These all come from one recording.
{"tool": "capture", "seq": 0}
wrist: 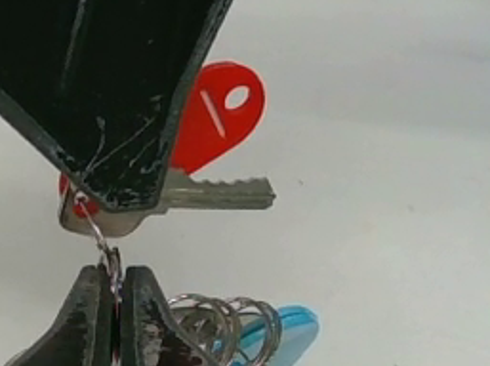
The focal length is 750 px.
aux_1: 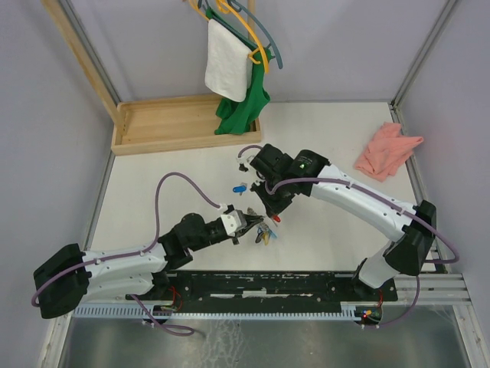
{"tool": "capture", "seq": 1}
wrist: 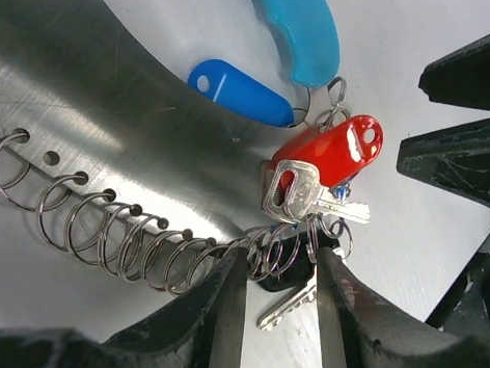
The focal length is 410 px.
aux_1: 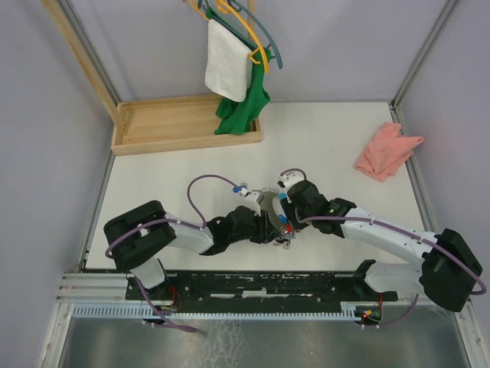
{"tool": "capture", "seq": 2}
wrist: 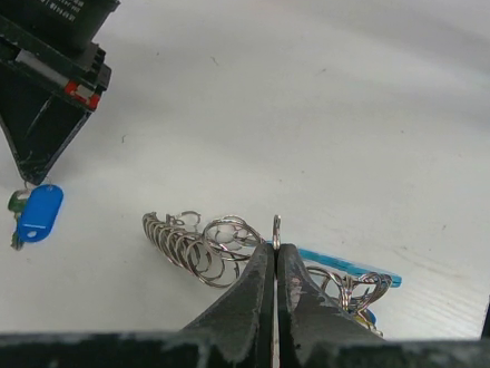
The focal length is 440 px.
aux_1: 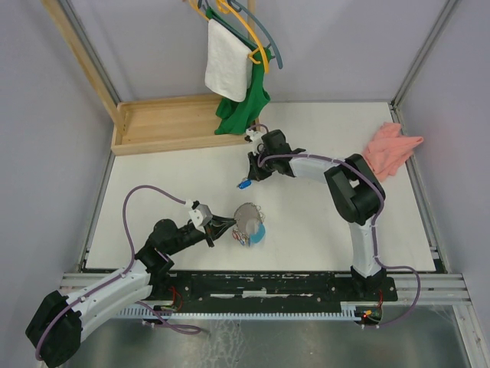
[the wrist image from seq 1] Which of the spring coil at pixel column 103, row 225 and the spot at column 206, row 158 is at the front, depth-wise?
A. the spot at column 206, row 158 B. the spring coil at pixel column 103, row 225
B.
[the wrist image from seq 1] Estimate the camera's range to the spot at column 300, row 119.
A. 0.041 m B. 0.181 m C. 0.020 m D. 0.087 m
B.
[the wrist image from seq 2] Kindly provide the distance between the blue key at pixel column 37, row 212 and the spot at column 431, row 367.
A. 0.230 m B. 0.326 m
B.
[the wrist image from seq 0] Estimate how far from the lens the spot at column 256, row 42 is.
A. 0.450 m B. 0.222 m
A.
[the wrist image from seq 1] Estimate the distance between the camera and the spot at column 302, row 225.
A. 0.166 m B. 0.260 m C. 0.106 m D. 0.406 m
A.
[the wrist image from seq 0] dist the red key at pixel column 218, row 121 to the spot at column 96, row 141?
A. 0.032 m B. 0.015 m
A.
